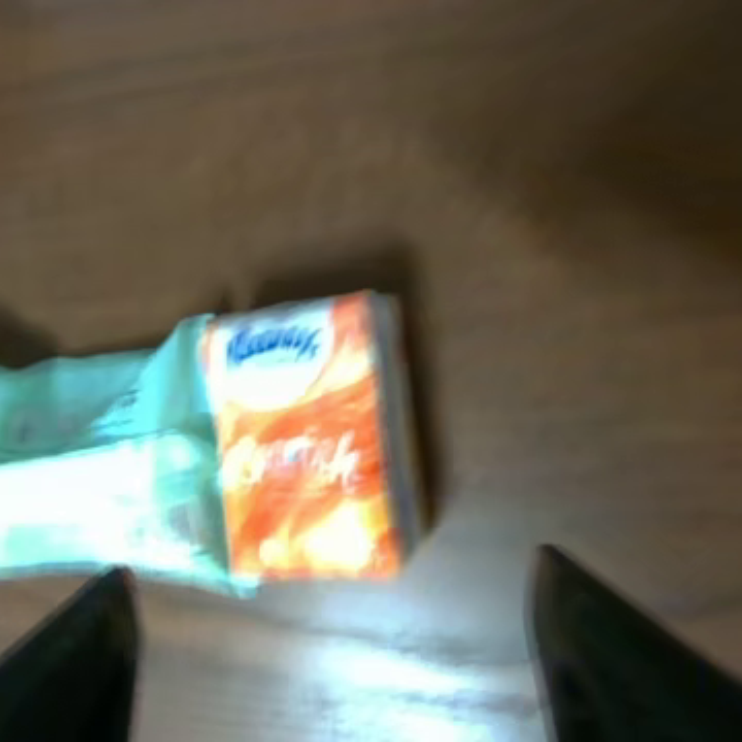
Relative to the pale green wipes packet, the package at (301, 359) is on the right in the image.
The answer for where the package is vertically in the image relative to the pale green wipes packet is up.
